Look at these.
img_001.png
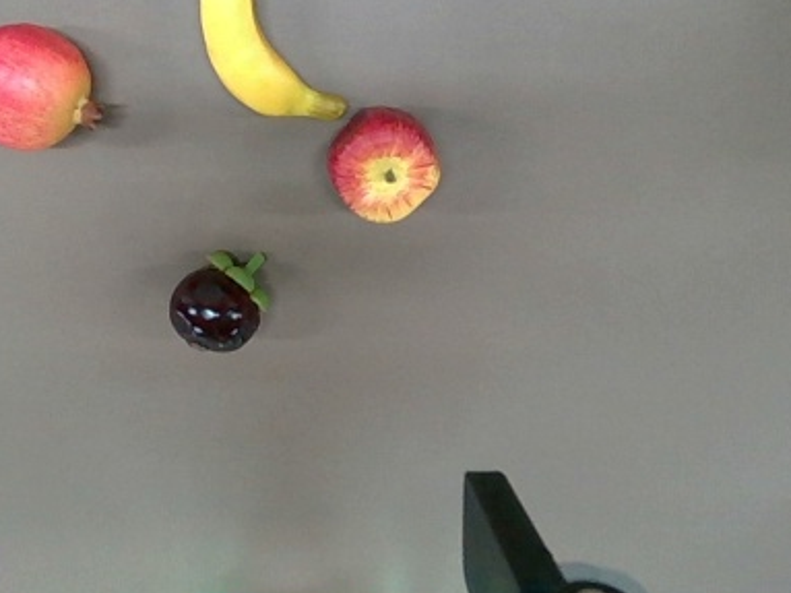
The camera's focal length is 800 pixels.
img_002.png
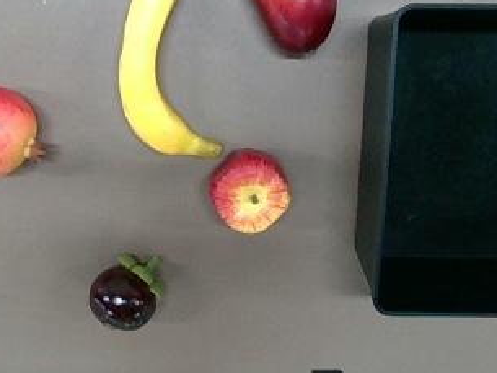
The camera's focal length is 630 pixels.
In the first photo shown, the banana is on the left.
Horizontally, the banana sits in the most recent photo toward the left.
